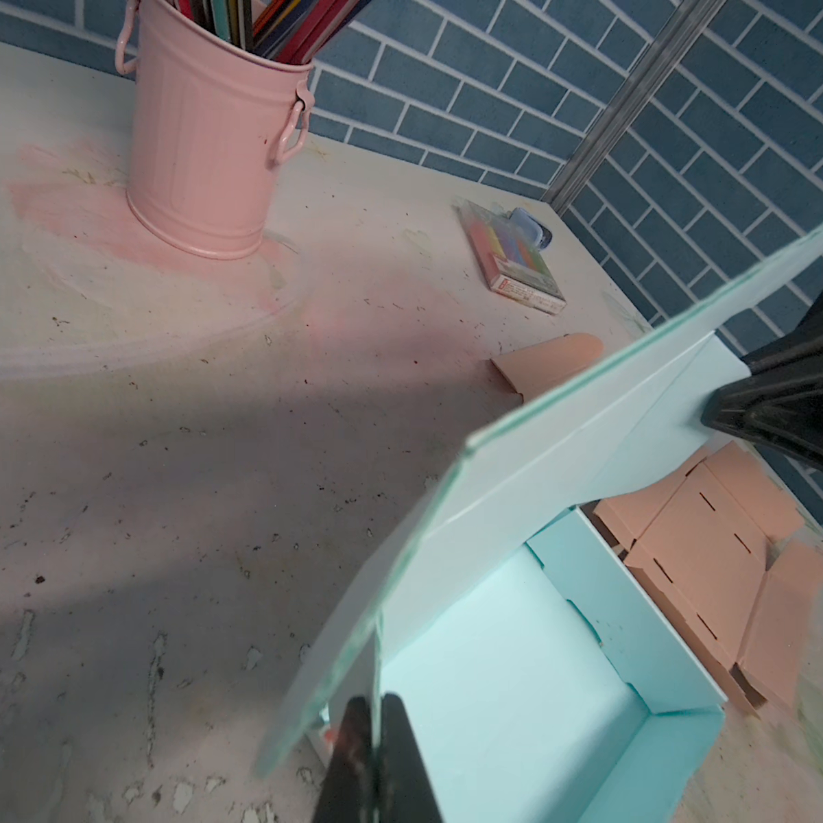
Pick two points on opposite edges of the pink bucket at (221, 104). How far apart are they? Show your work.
Real span ~ 11.8 cm
Edge pixels: (148, 228), (228, 43)
Apparent span = sqrt((228 - 148)**2 + (228 - 43)**2) = 202 px
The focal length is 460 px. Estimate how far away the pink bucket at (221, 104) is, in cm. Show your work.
Distance from the camera = focal length * real span / apparent span = 460 * 11.8 / 202 = 26.9 cm
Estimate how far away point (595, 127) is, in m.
0.74
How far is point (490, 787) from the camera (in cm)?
20.3
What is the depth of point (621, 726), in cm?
24.3
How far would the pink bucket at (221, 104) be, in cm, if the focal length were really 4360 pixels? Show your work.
Distance from the camera = focal length * real span / apparent span = 4360 * 11.8 / 202 = 254.7 cm
